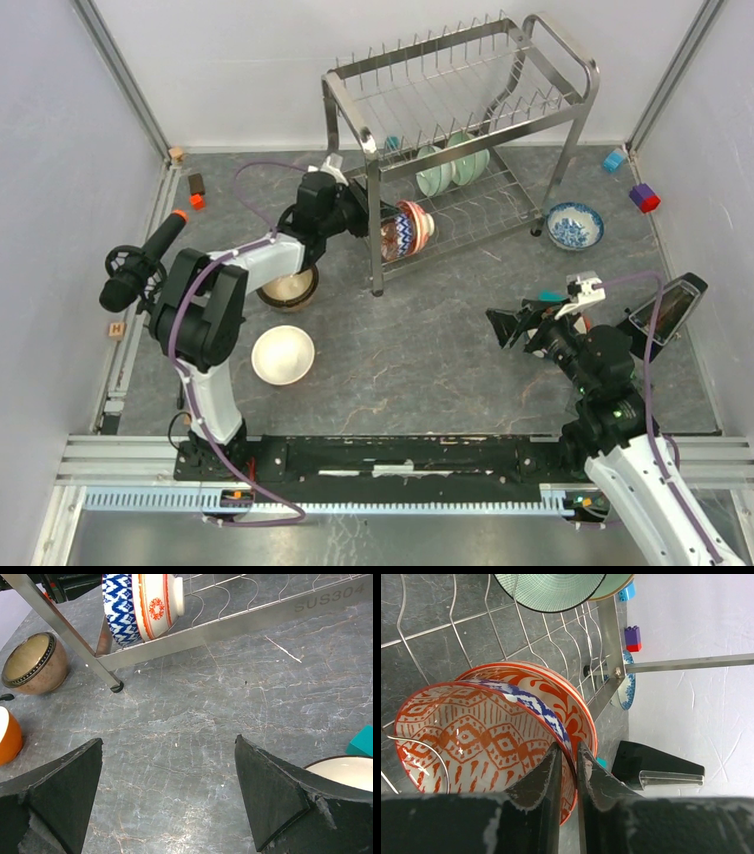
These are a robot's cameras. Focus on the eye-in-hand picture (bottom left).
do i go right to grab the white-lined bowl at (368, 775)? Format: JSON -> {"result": true}
